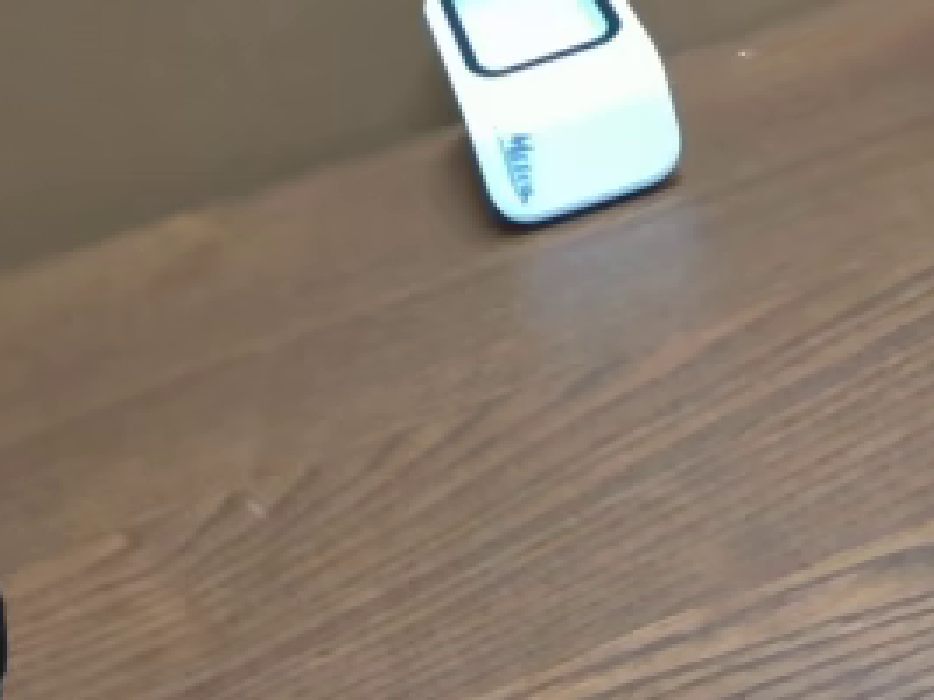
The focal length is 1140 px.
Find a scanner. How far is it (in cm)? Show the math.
Pixel: (550, 85)
Opposite edges: (459, 111), (656, 47)
Size in pixels = sqrt((656 - 459)^2 + (111 - 47)^2) = 207 px
True size: about 8.9 cm
Depth = focal length * true size / size in pixels = 1140 * 8.9 / 207 = 49.0 cm
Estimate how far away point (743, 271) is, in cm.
44.4
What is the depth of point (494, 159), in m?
0.487
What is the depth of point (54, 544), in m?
0.400
